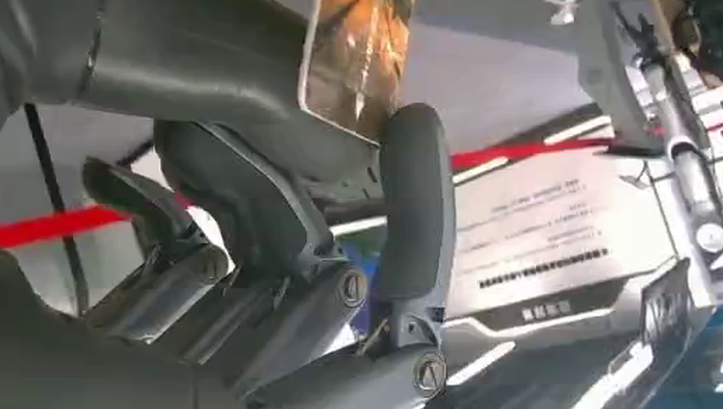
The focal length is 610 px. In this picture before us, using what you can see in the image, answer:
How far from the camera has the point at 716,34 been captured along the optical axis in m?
1.671

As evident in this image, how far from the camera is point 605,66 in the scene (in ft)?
10.357

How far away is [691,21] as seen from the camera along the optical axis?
1.774 m

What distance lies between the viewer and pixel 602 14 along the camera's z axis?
3173 mm

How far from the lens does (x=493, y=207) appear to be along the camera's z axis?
267.71 inches

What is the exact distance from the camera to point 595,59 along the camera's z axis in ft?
10.469

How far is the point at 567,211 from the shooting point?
248.71 inches

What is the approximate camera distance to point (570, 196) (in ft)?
20.629

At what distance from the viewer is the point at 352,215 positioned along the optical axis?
127.9 centimetres
